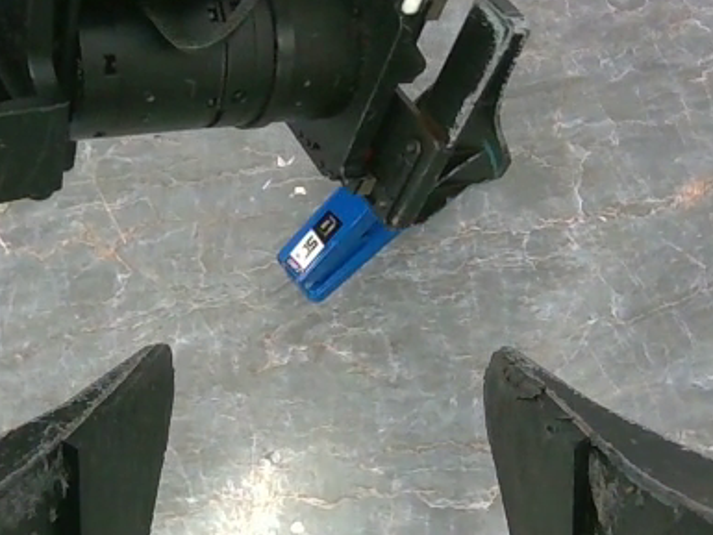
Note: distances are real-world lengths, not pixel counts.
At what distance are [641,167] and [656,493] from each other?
1.253 ft

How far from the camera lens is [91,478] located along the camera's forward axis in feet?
0.324

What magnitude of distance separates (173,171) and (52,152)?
11.18 inches

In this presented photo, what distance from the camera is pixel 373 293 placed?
435 millimetres

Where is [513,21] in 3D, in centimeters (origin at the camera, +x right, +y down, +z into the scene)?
(5.2, -8.1, 24.0)

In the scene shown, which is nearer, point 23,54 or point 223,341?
point 23,54

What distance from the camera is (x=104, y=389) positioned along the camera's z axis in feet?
0.388

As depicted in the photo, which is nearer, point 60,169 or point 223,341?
point 60,169

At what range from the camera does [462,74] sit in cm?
26.1

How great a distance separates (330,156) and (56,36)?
12.2 centimetres

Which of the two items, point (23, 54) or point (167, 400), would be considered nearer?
point (167, 400)

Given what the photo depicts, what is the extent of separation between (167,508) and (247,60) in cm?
28.7

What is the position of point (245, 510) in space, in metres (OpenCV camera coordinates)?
(-0.064, 0.139, 0.411)

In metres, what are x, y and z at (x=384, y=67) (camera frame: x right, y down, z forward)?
(0.010, -0.071, 0.260)

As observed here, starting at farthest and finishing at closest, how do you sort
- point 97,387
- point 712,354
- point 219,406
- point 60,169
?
point 219,406, point 712,354, point 60,169, point 97,387

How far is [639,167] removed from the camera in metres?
0.425

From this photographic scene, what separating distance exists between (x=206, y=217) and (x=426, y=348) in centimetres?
16.8

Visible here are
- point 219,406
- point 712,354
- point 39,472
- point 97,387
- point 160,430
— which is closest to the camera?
point 39,472

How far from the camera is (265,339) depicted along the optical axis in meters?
0.439

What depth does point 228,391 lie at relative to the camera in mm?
434

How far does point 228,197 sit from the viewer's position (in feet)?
1.550

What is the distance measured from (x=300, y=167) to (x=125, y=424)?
0.365 m

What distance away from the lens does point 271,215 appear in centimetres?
46.3
